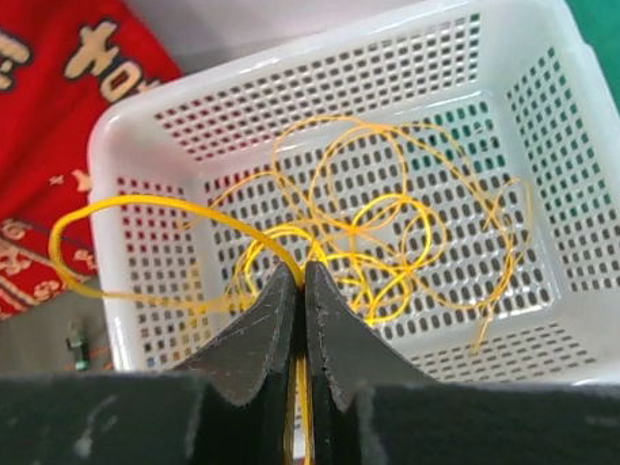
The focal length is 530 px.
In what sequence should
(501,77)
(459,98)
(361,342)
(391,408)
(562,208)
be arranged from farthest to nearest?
(459,98), (501,77), (562,208), (361,342), (391,408)

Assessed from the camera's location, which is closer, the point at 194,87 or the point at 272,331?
the point at 272,331

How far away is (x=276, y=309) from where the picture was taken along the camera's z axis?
0.106 metres

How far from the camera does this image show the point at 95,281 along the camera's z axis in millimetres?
504

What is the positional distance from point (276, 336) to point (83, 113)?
13.84 inches

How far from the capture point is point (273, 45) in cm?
54.5

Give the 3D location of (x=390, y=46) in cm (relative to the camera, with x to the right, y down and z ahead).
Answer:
(5.7, -13.3, 37.2)

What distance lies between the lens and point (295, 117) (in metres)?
0.438

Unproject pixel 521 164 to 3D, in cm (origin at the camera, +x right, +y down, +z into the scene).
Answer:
(16.9, -5.4, 41.9)

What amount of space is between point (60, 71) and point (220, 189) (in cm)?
16.1

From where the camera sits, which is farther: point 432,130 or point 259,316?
point 432,130

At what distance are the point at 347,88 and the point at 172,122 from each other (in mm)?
138

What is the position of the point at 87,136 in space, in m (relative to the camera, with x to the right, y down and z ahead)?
(-0.165, -0.072, 0.391)

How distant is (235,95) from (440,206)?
0.185m

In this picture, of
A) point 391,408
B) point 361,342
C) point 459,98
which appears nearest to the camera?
point 391,408

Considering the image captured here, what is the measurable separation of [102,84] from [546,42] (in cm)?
31.9

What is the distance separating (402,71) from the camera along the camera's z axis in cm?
40.1

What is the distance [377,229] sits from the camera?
1.440ft

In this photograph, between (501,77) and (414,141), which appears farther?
(414,141)

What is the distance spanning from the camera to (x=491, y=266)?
41.9cm

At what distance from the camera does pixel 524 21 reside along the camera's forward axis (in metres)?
0.352

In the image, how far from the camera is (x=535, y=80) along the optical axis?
37.4cm

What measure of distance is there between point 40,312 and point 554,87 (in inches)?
19.11
